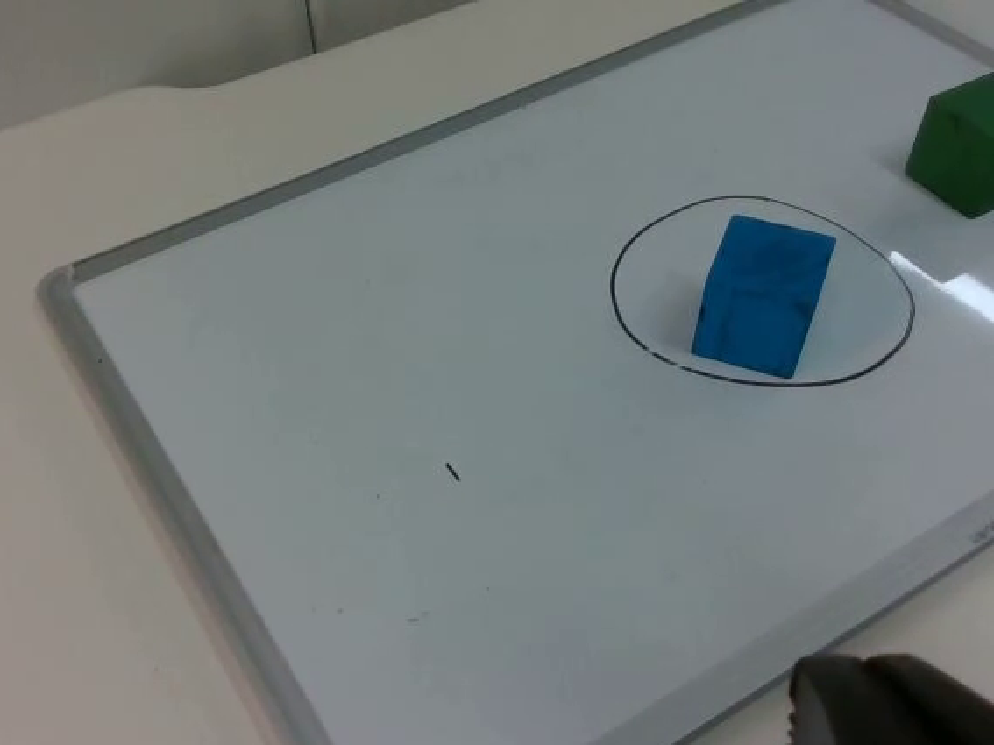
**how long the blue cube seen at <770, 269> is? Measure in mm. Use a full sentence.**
At full length, the blue cube seen at <770, 269> measures close to 68 mm.

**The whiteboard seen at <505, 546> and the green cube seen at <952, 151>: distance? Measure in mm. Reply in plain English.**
Straight-line distance, the whiteboard seen at <505, 546> to the green cube seen at <952, 151>: 334 mm.

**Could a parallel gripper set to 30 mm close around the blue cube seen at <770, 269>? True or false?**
False

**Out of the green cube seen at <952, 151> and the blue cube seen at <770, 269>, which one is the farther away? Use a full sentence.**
Out of the green cube seen at <952, 151> and the blue cube seen at <770, 269>, the one further from the camera is the green cube.

